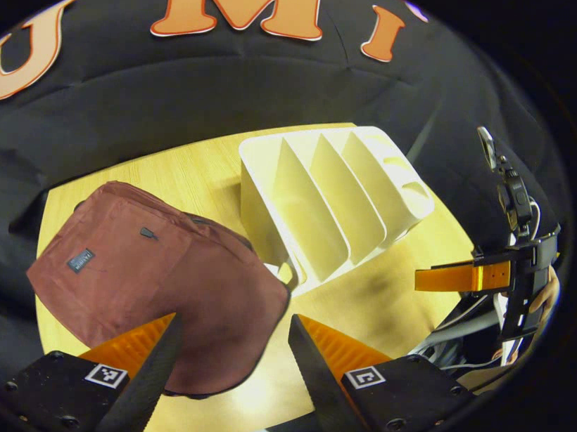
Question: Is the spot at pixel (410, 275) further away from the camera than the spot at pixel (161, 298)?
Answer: yes

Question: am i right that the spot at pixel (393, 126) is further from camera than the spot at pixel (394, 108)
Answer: yes

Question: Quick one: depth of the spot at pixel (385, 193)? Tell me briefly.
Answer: 0.421 m or so.

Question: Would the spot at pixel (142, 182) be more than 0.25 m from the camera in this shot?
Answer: yes

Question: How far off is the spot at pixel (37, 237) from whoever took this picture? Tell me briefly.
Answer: 0.297 m from the camera.

